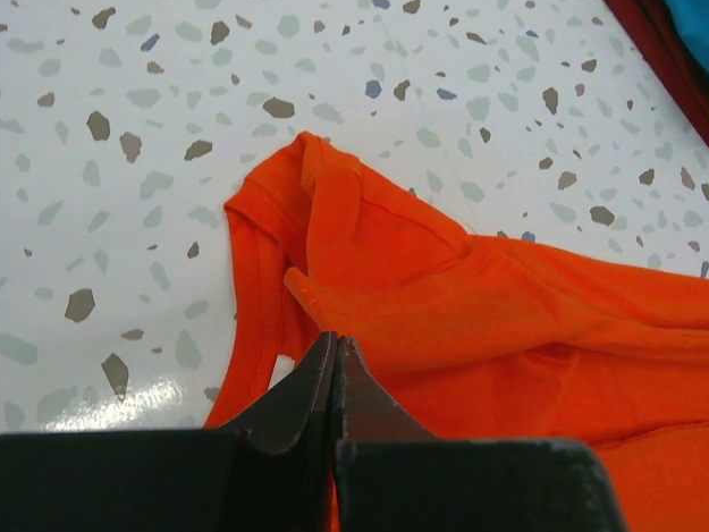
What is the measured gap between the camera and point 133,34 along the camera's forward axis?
11.70 inches

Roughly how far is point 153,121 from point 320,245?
0.137 metres

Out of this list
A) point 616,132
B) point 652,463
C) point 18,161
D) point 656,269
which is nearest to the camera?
point 18,161

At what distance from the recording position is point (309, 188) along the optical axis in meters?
0.267

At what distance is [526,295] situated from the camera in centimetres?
27.6

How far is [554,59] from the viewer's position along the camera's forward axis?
367 millimetres

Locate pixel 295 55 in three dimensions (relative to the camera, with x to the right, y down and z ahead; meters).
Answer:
(-0.042, -0.151, 0.318)

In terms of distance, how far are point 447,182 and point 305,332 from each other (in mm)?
147

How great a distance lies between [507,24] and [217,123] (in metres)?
0.255

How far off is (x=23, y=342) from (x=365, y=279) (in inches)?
7.44

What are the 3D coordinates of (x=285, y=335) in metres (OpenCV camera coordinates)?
(-0.040, 0.040, 0.258)

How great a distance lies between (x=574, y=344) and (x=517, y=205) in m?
0.105

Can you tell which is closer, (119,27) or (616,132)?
(119,27)

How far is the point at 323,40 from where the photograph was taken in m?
0.326

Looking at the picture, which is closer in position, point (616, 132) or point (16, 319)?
point (16, 319)

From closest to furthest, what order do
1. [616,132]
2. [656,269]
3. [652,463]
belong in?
[652,463] < [656,269] < [616,132]

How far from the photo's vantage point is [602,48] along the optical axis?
1.254 feet

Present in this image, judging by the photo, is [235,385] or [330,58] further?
[330,58]

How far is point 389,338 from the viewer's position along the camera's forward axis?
24.4 cm

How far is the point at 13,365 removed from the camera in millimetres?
232

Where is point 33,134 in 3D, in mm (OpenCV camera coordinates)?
(-192, -79, 266)

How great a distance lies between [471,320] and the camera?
10.29 inches

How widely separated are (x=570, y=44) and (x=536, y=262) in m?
0.213
